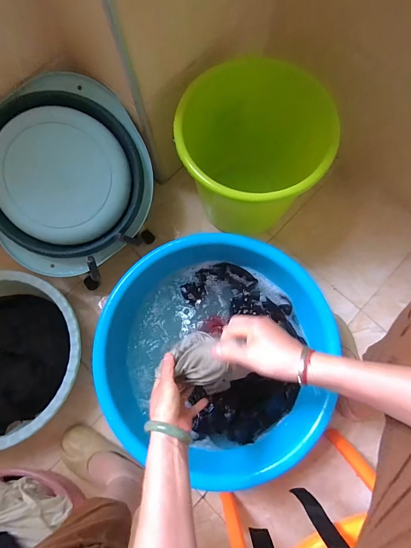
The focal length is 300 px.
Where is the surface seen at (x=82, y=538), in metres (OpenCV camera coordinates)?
(-0.157, 0.339, 0.388)

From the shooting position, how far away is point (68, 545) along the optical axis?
14.54 inches

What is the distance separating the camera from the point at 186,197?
2.880 feet

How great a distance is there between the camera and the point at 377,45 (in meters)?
0.622

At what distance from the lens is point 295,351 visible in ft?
1.193

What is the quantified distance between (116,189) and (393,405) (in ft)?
1.998

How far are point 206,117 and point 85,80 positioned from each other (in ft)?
0.920

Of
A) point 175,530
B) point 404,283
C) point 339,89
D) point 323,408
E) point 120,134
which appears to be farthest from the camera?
point 404,283

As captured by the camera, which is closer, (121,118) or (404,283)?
(121,118)

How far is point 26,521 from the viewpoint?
0.525 m

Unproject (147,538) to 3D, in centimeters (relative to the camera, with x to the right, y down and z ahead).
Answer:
(-6.2, 27.8, 31.9)

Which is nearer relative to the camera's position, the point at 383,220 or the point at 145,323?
the point at 145,323

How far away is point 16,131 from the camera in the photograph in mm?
616

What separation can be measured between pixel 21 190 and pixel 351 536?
0.837 meters

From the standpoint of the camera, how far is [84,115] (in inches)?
25.20

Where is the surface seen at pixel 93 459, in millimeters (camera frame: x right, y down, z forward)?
(-252, 419, 685)

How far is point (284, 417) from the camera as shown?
0.659 m

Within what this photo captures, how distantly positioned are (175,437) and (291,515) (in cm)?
52.8

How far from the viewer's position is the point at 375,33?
0.610 metres

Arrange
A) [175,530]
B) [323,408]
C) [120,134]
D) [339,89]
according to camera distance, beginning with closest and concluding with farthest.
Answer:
[175,530], [323,408], [120,134], [339,89]

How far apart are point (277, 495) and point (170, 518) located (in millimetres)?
507

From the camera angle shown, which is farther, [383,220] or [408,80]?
[383,220]

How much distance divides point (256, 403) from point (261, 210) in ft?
1.600
